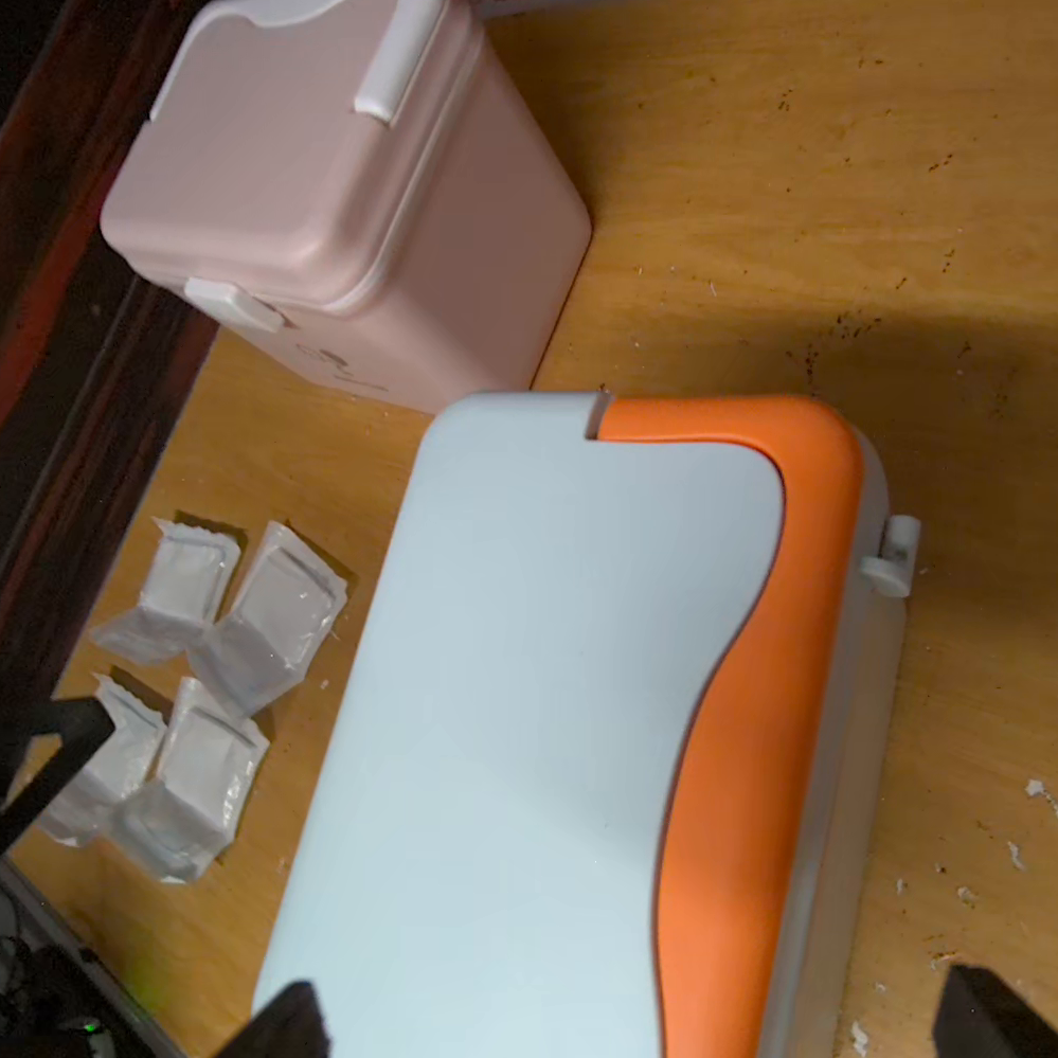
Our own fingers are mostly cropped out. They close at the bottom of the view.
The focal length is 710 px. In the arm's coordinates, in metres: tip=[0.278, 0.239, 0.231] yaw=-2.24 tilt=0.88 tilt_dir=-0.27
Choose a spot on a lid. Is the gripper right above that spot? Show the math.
Lid: pixel (541, 871)
Spot straight below the gripper: (773, 955)
Offset right in the image ≈ -0.056 m
Offset up in the image ≈ 0.017 m
Image right, in the arm's axes = (cos(yaw), sin(yaw)) = (cos(-2.24), sin(-2.24)) = (-0.620, -0.784)
Image up, in the arm's axes = (-sin(yaw), cos(yaw)) = (0.784, -0.620)
Move = offset right × image right + offset up × image up = -0.056 × (-0.620, -0.784) + 0.017 × (0.784, -0.620) = (0.048, 0.033) m
Target = tip + move = (0.278, 0.239) + (0.048, 0.033) = (0.326, 0.272) m
Length of the move = √(0.048² + 0.033²) = 0.058 m
Lined up (within 0.02 m)? 0.058 ≥ 0.02, so no
